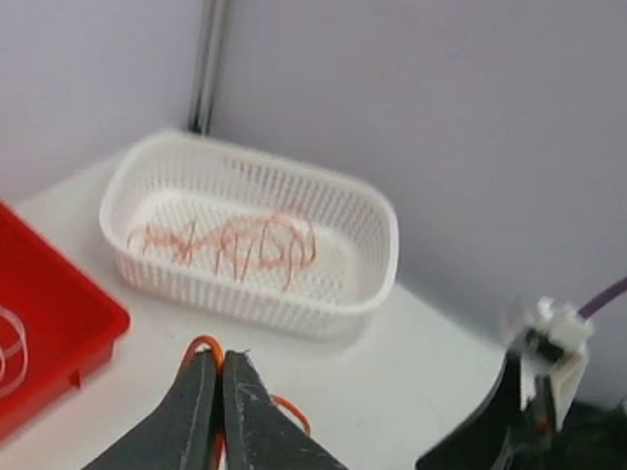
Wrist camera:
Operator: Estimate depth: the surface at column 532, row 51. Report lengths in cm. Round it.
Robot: 78 cm.
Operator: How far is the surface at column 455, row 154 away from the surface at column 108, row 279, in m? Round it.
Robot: Best guess: 0.46 m.
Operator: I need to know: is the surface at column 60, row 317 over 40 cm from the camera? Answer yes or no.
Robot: Yes.
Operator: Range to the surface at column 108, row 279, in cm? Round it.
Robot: 83 cm from the camera.
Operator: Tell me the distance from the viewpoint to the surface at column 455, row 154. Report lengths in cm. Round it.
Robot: Maybe 89 cm.
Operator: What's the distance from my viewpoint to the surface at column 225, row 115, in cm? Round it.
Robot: Its depth is about 111 cm.
